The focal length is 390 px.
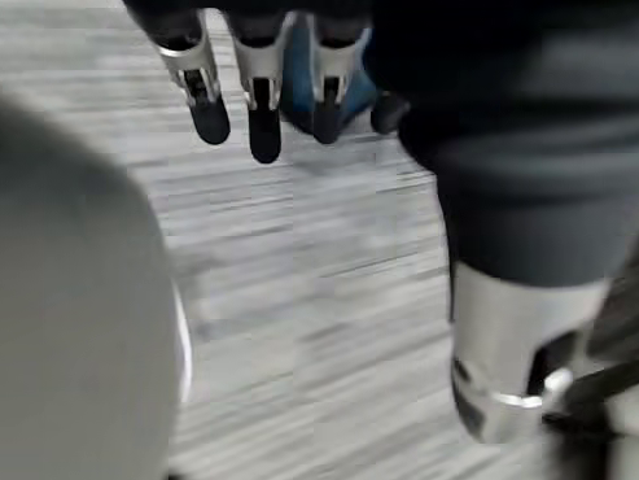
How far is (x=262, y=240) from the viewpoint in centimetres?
61.7

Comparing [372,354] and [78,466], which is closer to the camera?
[78,466]

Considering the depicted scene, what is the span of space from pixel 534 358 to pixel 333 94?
11.6 centimetres

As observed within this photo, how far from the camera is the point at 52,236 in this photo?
0.144 metres

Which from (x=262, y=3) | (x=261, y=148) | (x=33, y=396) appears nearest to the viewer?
(x=262, y=3)

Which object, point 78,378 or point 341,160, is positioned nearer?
point 78,378

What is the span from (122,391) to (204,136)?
112 millimetres

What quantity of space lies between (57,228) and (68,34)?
55.0 centimetres

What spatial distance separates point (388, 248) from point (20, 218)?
62.4 cm

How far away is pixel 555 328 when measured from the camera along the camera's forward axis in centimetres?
6.2

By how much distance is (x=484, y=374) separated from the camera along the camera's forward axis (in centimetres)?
7.4

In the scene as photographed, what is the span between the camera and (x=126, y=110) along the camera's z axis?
0.552 meters

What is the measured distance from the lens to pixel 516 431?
0.082 m

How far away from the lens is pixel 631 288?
97.7 cm

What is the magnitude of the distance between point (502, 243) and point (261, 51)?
102mm

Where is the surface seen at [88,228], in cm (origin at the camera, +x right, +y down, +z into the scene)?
(-10.1, -0.5, 16.6)

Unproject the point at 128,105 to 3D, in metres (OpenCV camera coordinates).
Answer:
(-0.280, -0.198, 0.554)

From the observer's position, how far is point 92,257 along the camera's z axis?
15.9cm

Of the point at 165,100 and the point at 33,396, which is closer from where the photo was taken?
the point at 33,396

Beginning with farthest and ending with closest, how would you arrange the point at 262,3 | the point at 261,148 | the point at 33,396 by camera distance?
the point at 261,148, the point at 33,396, the point at 262,3

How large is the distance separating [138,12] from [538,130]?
0.082 metres

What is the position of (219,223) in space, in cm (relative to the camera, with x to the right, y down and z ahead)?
(-15.4, -2.6, 59.1)

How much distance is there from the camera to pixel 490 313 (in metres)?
0.066
